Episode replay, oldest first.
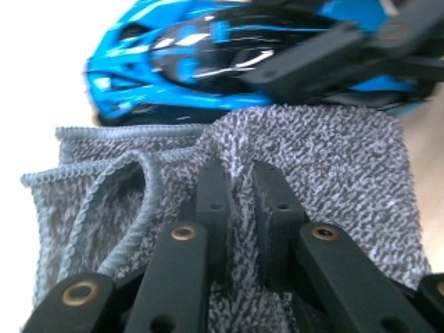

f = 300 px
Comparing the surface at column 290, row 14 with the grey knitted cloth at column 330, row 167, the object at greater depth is the surface at column 290, row 14.
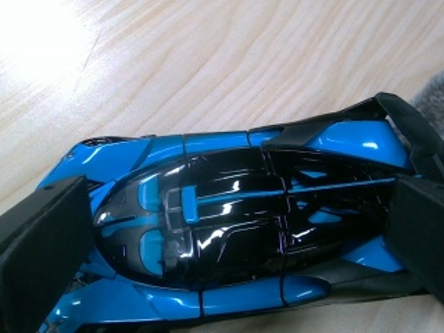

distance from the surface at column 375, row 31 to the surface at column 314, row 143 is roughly 4.6 inches
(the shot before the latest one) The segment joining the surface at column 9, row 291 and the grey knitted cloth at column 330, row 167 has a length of 5.0 inches.
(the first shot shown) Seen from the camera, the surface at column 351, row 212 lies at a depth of 3.5 inches.
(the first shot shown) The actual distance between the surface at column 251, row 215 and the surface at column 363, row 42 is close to 2.4 inches.
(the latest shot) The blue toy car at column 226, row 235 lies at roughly 3.4 inches from the camera.
